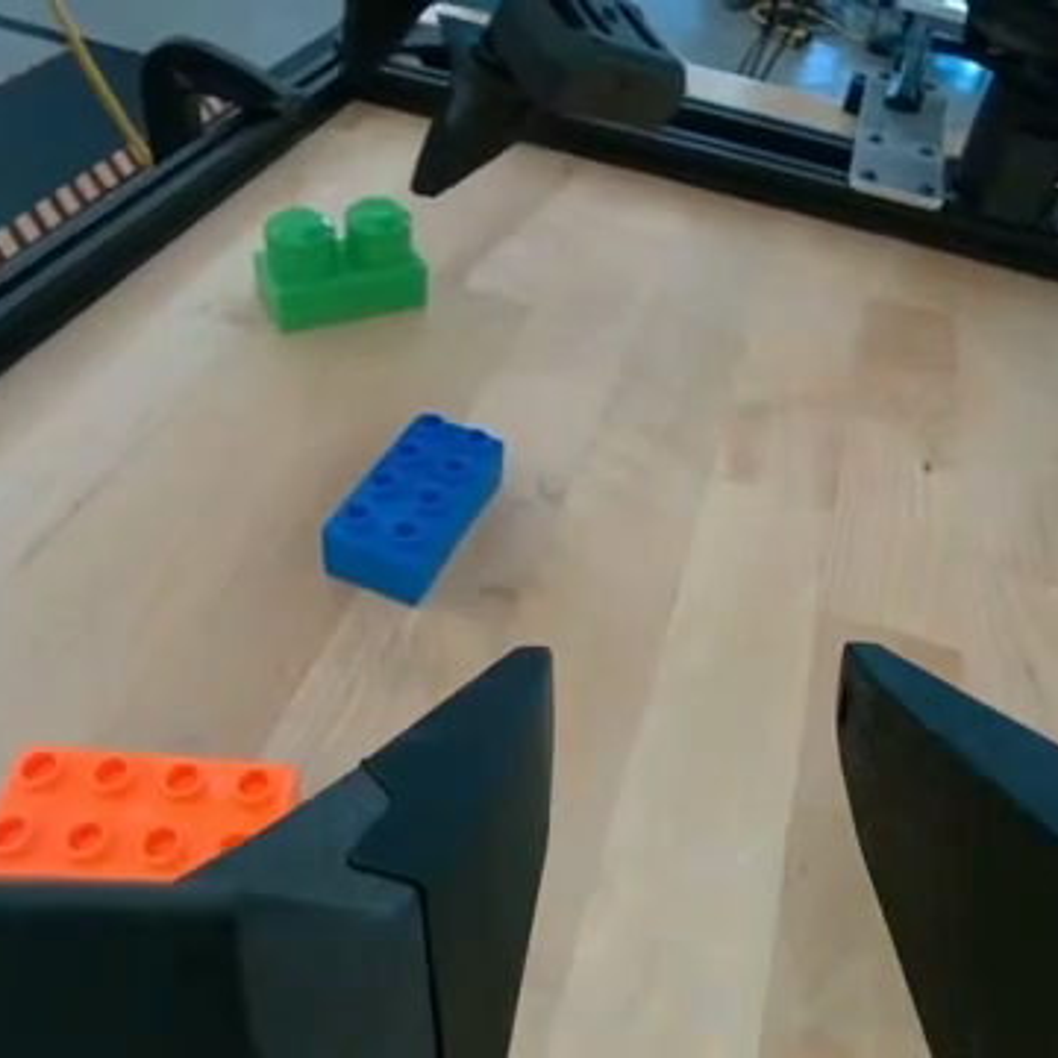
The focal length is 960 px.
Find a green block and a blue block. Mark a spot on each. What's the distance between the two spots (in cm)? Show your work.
Green block: at (333, 277), depth: about 37.6 cm
Blue block: at (398, 527), depth: about 28.6 cm
Offset in the image plane: about 11.0 cm
Depth offset = 37.6 - 28.6 = 9.0 cm
Distance = sqrt(offset in the image plane^2 + depth offset^2) = sqrt(11.0^2 + 9.0^2) = 14.2 cm
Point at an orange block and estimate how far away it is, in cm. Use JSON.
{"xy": [104, 818], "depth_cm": 21.2}
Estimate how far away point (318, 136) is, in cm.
49.2
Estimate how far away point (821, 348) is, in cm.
42.3
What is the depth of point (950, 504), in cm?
36.0
